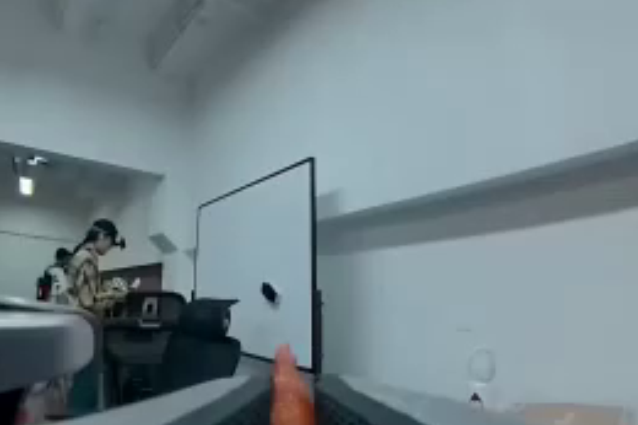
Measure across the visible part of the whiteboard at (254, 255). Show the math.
Real size ~ 89.7 cm
Edge pixels: (254, 183), (256, 355)
Size in pixels = sqrt((256 - 254)**2 + (355 - 183)**2) = 172 px
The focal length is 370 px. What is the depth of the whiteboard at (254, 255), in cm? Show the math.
Distance = focal length * real size / size in pixels = 370 * 89.7 / 172 = 193.0 cm
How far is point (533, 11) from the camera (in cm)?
104.6
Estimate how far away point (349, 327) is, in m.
1.73
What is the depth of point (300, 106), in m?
2.05
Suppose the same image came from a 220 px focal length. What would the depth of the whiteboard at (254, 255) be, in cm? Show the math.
Distance = focal length * real size / size in pixels = 220 * 89.7 / 172 = 114.7 cm
